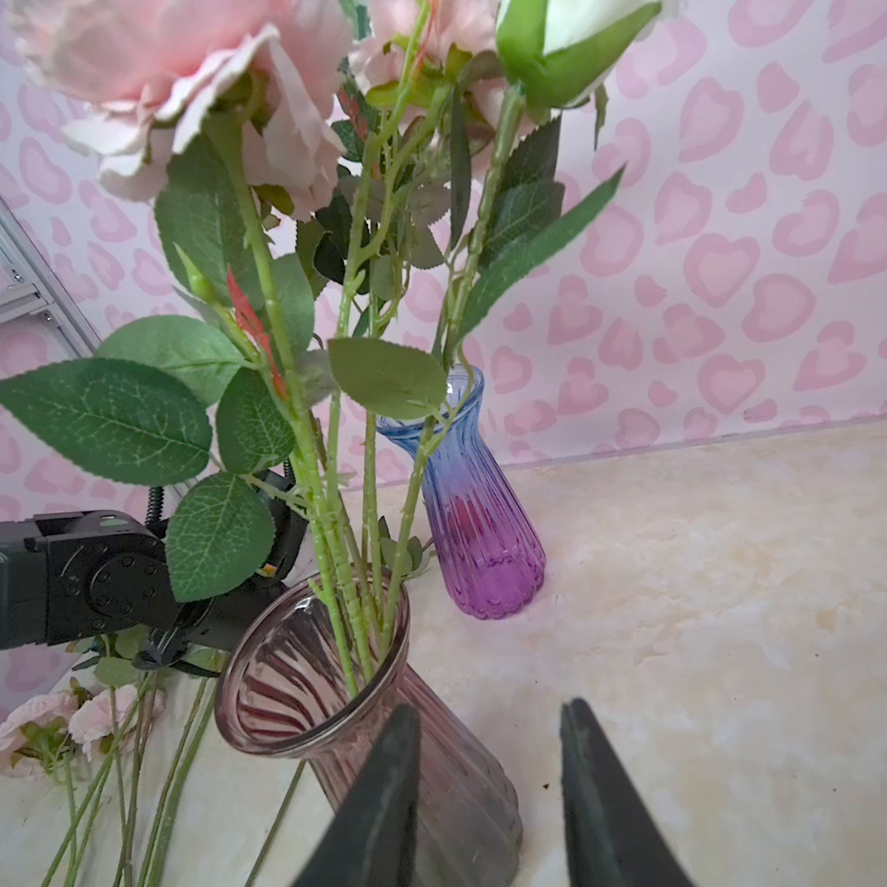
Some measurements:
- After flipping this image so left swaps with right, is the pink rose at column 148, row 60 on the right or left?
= right
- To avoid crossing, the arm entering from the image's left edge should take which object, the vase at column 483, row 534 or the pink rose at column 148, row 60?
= the pink rose
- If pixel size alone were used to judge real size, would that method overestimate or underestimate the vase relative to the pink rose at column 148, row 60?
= underestimate
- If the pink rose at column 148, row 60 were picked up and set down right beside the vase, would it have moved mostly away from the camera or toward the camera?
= away from the camera
